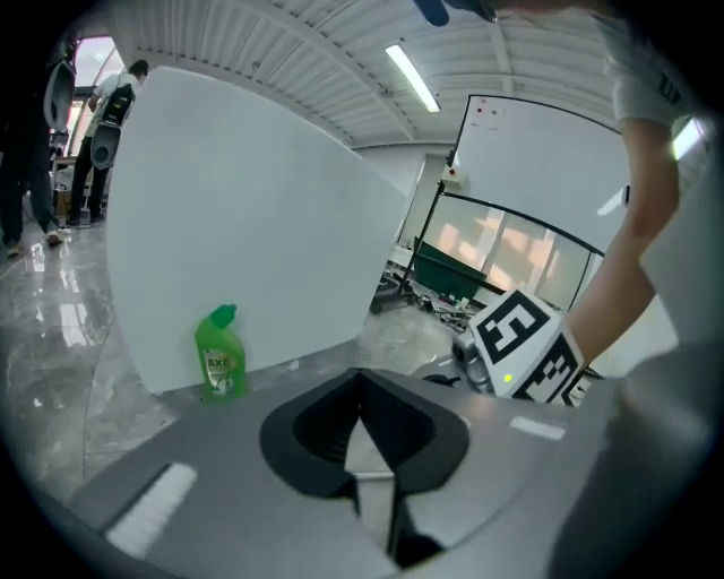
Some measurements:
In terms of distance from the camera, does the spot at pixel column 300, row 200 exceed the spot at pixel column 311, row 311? No.
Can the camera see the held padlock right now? No.
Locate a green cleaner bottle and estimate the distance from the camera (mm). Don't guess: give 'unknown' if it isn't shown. column 222, row 355, 180 mm
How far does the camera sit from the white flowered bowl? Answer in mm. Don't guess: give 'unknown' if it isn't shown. unknown
